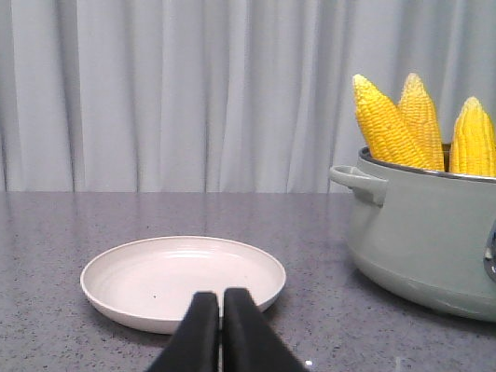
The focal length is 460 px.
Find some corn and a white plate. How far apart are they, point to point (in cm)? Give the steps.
Corn: at (397, 122), depth: about 47.2 cm
White plate: at (184, 281), depth: about 47.2 cm
Difference across the image: about 27.1 cm
Depth difference = 47.2 - 47.2 = 0.0 cm
Total distance = sqrt(difference across the image^2 + depth difference^2) = sqrt(27.1^2 + 0.0^2) = 27.1 cm
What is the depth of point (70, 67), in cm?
82.6
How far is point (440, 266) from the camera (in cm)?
39.0
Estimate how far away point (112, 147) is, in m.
0.85
